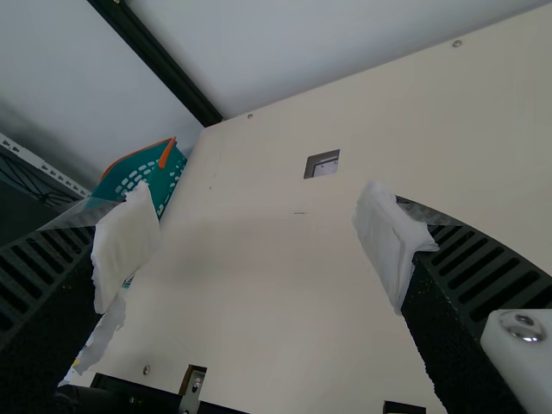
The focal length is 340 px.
Q1. Which is closer to the camera if you compare the spot at 297,337 and the spot at 9,280? Answer in a sentence.
A1. I'd say the spot at 9,280.

Q2. Next: the spot at 71,140 or the spot at 264,131, which is closer to the camera? Answer in a sentence.
A2. I'd say the spot at 264,131.

Q3. Give the depth of the spot at 141,110 relative to the camera. Tell me briefly.
A3. Roughly 959 mm from the viewpoint.

Q4. Which one is closer up, the spot at 212,38 or the spot at 309,384? Answer in a sentence.
A4. That's the spot at 309,384.

Q5. Can you measure the spot at 9,280 to the spot at 309,384? Tell me briefly.
A5. Just about 380 mm.

Q6. What's the 3D distance the spot at 212,38 to the spot at 264,131? Tell me briefly.
A6. Estimated: 229 mm.

